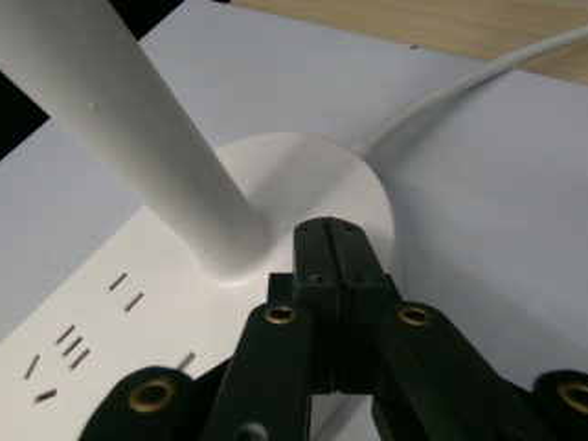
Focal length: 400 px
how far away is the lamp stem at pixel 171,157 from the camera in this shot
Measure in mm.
90 mm
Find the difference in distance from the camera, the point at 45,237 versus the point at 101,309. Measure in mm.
81 mm
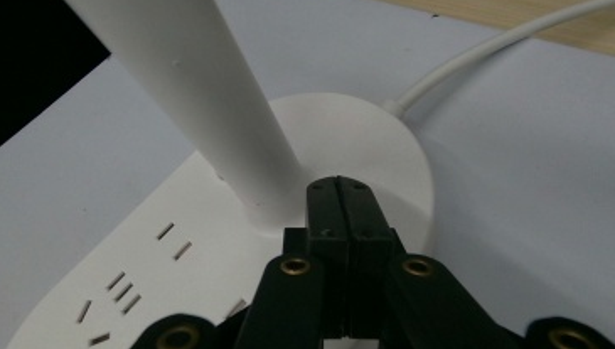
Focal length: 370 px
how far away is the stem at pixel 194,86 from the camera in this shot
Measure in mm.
75 mm
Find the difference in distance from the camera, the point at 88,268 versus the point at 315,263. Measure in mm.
68 mm
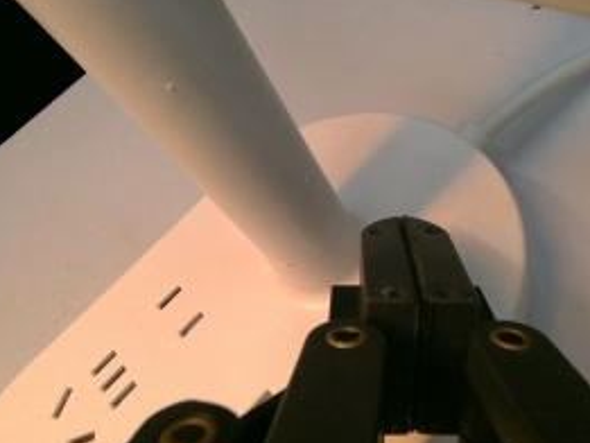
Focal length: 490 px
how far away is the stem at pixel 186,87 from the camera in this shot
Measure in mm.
74 mm
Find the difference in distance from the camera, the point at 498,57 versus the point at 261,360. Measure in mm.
62 mm
